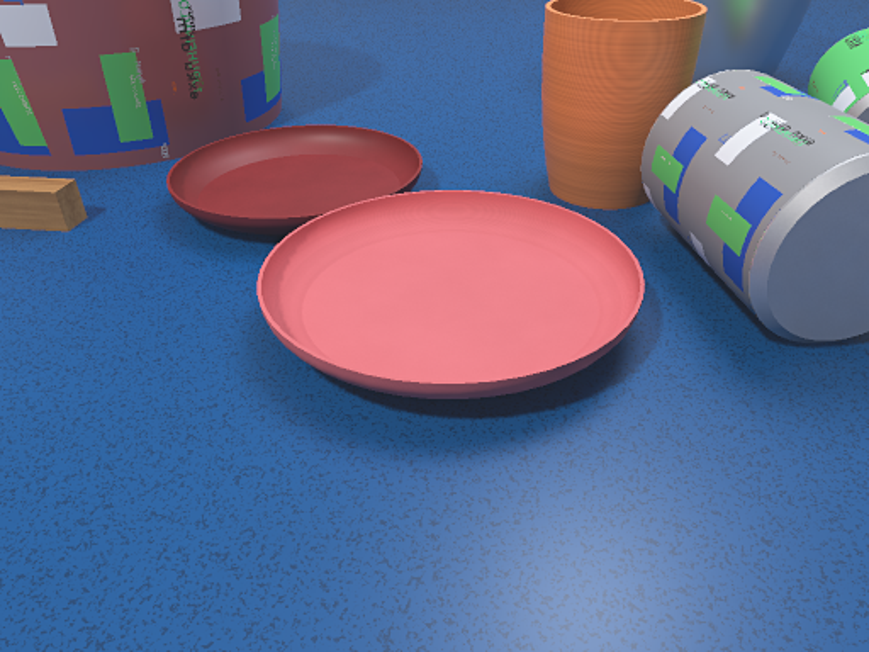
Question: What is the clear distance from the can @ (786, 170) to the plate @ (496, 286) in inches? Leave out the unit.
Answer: 1.0

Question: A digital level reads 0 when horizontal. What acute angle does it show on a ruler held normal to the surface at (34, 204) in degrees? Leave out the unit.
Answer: 0

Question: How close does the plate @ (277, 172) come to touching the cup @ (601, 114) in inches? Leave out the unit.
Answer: 2.6

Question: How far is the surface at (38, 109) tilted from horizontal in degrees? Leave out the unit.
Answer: 84

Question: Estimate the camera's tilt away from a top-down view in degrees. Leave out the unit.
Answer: 56

